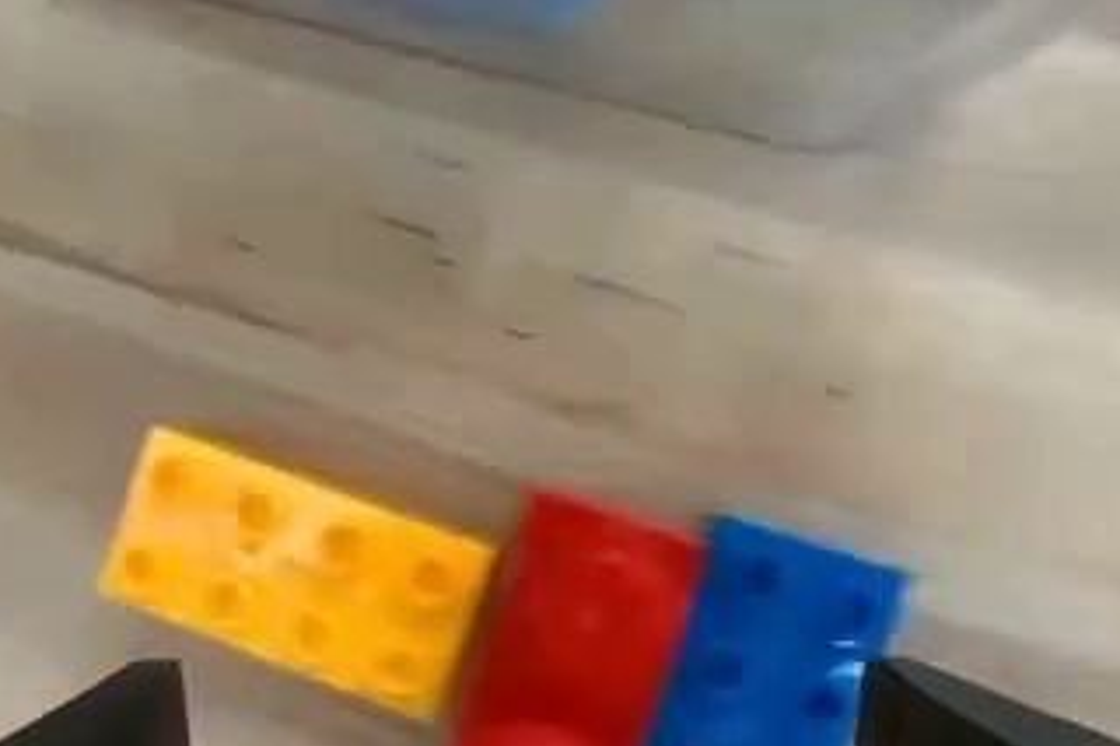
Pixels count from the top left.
- After the wrist spins the camera half a turn around its viewing axis, where would the yellow brick at (260,558) be relative to the blue block at (799,607): left or right?
= right
- Moving the blue block at (799,607) only sideways to close the gap with the red block at (603,572), does it go left or right?
= left
- Shifting my gaze from the yellow brick at (260,558) to the red block at (603,572) in this shot, do my eyes move right or left?
= right
